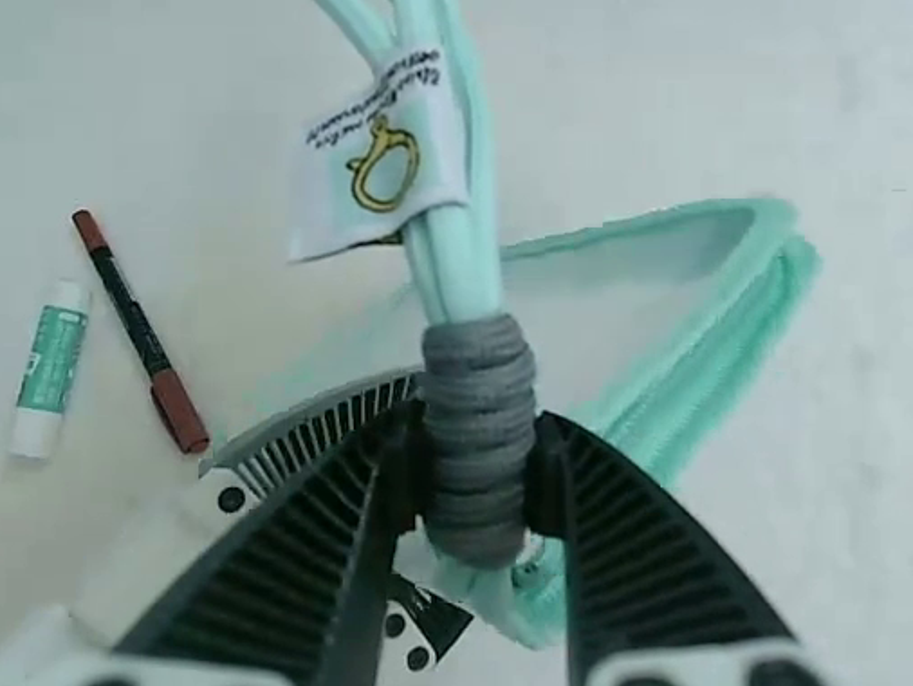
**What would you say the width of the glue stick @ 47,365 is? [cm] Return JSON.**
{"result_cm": 2.2}

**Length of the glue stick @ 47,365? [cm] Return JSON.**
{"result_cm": 8.1}

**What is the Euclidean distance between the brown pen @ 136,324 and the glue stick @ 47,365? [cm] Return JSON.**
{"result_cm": 4.0}

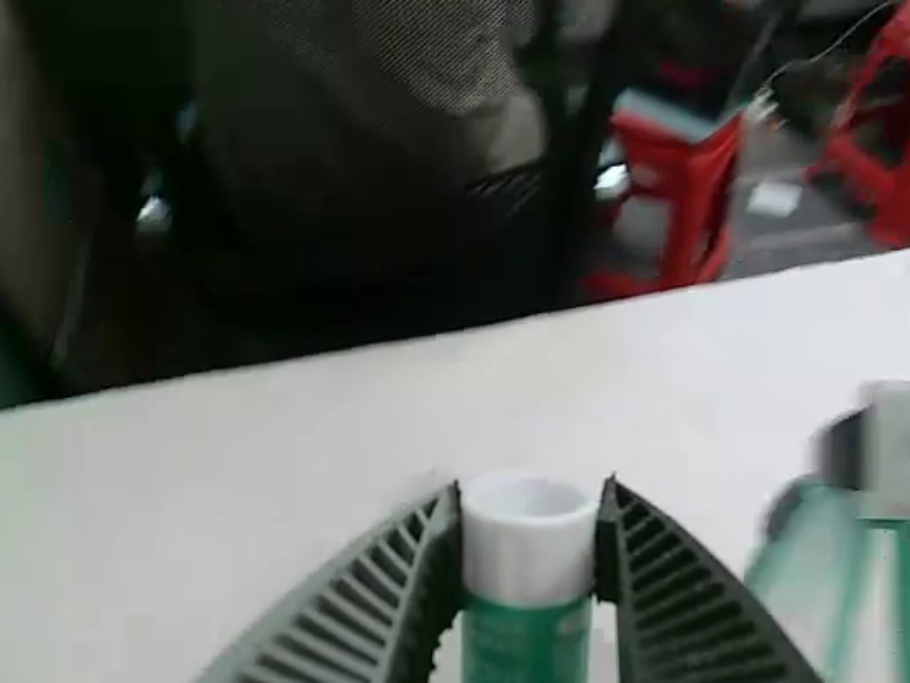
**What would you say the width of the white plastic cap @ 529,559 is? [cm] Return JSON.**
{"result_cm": 2.0}

